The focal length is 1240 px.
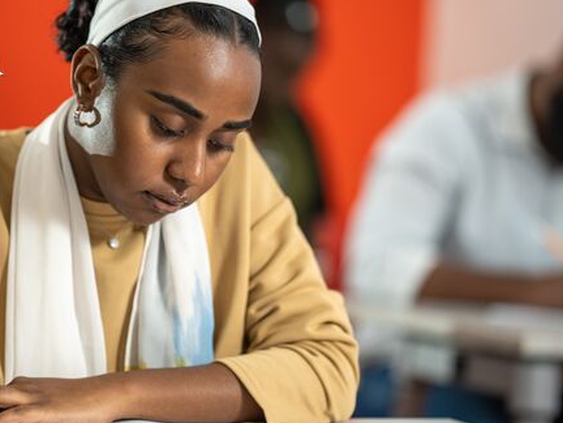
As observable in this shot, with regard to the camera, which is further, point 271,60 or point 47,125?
point 271,60

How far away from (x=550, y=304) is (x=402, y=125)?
3.06 ft

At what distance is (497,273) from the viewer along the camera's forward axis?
10.3ft

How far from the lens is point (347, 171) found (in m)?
5.33

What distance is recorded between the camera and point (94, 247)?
5.00 ft

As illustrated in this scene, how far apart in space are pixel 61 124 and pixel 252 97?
277 millimetres

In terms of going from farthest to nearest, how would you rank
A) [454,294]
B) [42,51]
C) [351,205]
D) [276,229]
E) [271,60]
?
[351,205] → [271,60] → [42,51] → [454,294] → [276,229]

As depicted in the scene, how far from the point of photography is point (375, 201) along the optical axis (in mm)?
3414

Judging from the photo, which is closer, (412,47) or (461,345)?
(461,345)

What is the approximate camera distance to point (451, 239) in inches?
139

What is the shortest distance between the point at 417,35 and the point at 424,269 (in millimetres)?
2552

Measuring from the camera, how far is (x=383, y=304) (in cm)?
300

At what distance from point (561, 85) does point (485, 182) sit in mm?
332

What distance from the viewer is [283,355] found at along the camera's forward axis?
1.47m

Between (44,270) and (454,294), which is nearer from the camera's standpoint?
(44,270)

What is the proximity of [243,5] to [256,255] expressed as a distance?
1.12 feet

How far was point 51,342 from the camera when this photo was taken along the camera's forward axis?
56.2 inches

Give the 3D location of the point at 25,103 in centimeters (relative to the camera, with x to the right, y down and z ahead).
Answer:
(-68, -29, 325)

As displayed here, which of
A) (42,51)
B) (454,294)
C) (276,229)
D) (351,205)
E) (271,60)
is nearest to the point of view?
(276,229)

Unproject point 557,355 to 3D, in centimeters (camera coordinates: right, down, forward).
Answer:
(54, 28, 244)

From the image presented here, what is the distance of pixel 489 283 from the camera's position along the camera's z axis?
3085mm

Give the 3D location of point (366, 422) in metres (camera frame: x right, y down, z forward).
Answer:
(0.10, 0.25, 1.51)

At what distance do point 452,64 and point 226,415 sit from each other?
4169 millimetres
